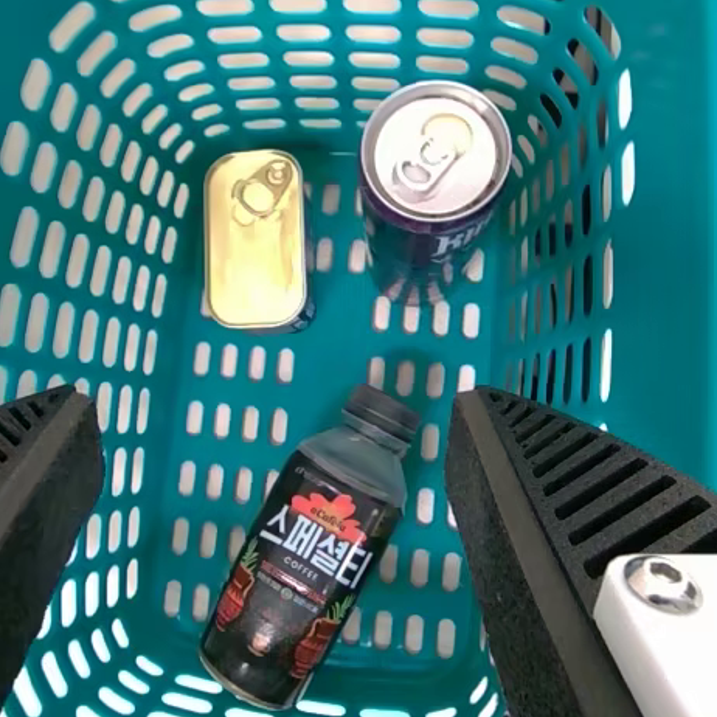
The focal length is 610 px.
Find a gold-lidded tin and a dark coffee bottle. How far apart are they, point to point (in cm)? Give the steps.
Gold-lidded tin: at (256, 242), depth ≈ 33.3 cm
Dark coffee bottle: at (309, 562), depth ≈ 29.1 cm
Offset in the image plane ≈ 16.4 cm
Depth offset = 33.3 - 29.1 = 4.2 cm
Total distance = sqrt(offset in the image plane^2 + depth offset^2) = sqrt(16.4^2 + 4.2^2) = 16.9 cm
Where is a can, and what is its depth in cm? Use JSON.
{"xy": [436, 157], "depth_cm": 22.4}
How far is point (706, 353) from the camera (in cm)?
15.2
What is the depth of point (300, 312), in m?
0.326
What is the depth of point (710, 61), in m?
0.165
